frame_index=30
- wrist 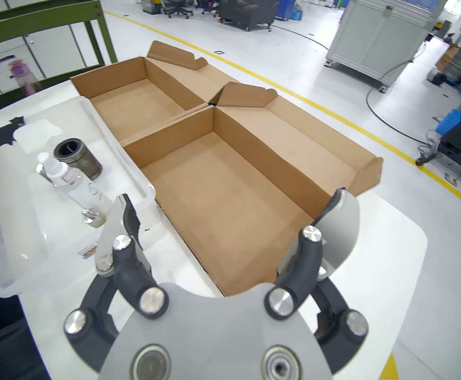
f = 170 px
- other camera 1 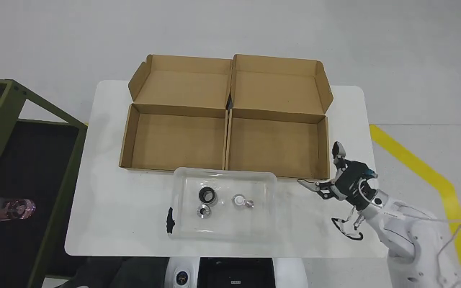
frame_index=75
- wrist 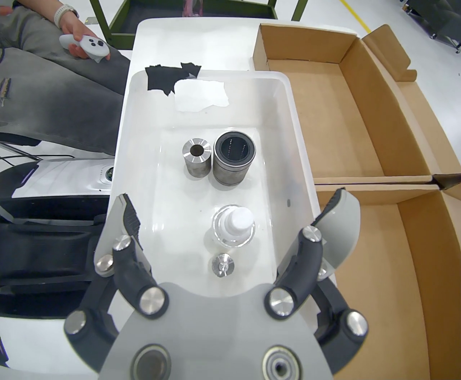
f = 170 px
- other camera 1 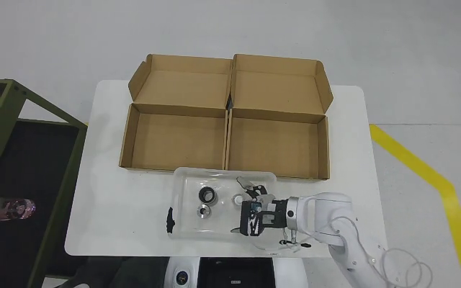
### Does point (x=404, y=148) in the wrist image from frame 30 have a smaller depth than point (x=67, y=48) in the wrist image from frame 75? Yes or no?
No

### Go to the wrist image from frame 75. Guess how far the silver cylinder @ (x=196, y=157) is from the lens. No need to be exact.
0.23 m

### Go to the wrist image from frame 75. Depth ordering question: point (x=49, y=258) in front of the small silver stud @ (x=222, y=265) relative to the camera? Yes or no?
No

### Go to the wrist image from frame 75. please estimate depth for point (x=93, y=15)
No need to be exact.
1.37 m

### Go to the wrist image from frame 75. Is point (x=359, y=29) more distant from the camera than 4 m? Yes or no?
No

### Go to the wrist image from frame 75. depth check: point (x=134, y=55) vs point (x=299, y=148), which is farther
Point (x=134, y=55)

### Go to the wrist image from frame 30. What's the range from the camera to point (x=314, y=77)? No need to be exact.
2.11 m

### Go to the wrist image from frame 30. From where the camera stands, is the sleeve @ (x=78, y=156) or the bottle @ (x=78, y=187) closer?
The bottle

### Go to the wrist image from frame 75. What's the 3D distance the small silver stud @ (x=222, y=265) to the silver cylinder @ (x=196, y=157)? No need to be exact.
0.13 m

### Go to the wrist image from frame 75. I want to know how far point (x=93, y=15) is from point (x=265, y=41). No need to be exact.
2.01 m

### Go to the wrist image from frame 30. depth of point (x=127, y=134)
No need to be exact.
0.41 m

